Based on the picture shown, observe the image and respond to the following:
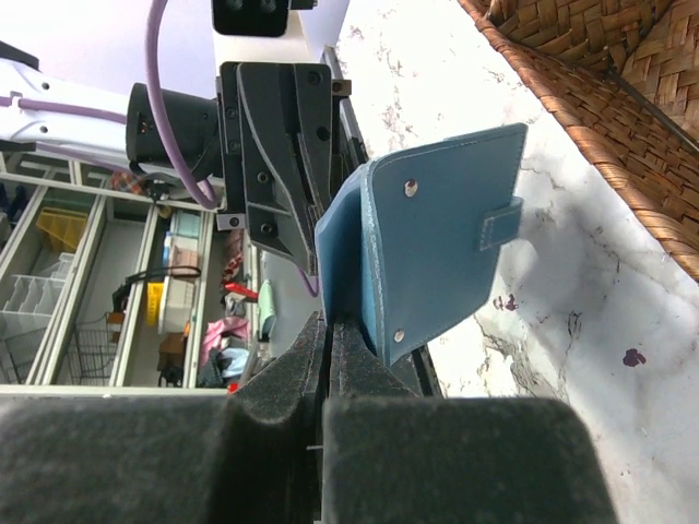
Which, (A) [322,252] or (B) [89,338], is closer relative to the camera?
(A) [322,252]

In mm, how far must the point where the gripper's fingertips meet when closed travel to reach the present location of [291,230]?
84

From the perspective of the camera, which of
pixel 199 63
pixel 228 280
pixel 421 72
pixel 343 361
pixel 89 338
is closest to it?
pixel 343 361

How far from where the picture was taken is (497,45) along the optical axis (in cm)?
16.3

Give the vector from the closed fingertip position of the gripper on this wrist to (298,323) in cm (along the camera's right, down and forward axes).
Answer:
(-8.4, 7.7, 56.3)

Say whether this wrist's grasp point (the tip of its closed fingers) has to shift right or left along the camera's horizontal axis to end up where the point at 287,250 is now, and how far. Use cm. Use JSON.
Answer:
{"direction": "left", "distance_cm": 2.9}

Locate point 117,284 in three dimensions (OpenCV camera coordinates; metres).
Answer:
(-1.337, 0.108, 2.412)

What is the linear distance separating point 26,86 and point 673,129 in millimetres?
432

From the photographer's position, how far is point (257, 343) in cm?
92.9

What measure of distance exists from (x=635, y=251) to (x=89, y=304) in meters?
2.622

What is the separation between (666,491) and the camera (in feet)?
0.533

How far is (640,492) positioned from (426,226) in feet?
0.458

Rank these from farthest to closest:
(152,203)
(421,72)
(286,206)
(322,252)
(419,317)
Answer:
(152,203) → (421,72) → (286,206) → (419,317) → (322,252)

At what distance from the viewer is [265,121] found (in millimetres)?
219

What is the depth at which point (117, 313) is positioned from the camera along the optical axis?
2.220 meters

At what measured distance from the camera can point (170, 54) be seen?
2.341ft

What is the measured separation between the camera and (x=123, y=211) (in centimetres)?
268.7

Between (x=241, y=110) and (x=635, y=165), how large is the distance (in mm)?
184

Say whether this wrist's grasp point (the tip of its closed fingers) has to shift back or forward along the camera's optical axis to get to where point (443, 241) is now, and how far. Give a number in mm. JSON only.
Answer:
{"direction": "forward", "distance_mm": 19}

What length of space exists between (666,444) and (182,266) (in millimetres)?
2487

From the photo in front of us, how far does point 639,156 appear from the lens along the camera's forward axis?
12.9cm

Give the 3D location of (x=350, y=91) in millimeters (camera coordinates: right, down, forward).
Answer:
(-2, -109, 267)

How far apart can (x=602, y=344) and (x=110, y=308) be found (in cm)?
255.7

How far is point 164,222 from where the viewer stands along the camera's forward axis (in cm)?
277.4

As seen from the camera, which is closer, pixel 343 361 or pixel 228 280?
pixel 343 361

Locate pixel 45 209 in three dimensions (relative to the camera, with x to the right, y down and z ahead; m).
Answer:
(-1.799, -0.329, 2.474)

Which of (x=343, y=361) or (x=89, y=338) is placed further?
(x=89, y=338)
